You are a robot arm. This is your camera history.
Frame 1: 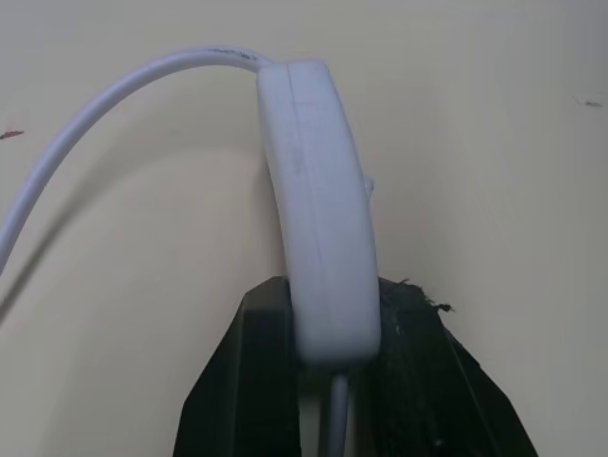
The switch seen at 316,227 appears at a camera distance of 0.078 m.
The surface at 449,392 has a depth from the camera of 0.064 m.
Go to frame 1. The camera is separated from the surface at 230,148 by 0.128 m.
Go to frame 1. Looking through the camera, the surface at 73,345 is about 0.103 m away.
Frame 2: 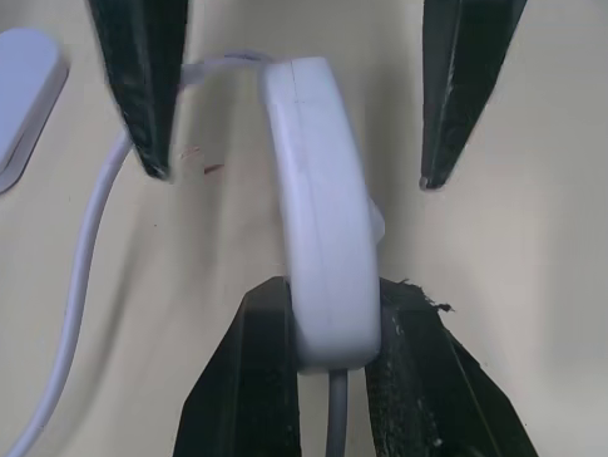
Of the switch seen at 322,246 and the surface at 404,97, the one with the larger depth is the surface at 404,97.
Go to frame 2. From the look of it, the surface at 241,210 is 0.161 m from the camera.
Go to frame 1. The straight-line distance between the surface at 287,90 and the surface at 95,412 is 0.073 m.
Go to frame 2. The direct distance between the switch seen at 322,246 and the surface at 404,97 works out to 0.112 m.
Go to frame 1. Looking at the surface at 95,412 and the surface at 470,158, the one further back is the surface at 470,158.
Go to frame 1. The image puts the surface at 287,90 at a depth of 0.090 m.
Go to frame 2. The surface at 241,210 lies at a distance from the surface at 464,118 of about 0.094 m.
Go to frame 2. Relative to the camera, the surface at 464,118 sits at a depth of 0.080 m.
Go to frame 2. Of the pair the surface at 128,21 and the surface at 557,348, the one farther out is the surface at 557,348.
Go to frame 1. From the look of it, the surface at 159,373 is 0.099 m from the camera.
